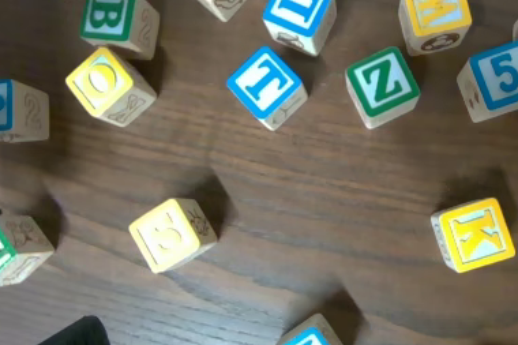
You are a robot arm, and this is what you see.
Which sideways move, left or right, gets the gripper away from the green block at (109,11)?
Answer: right
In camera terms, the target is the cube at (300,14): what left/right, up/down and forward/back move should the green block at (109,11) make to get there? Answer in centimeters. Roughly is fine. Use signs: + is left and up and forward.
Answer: (-11, -1, -1)
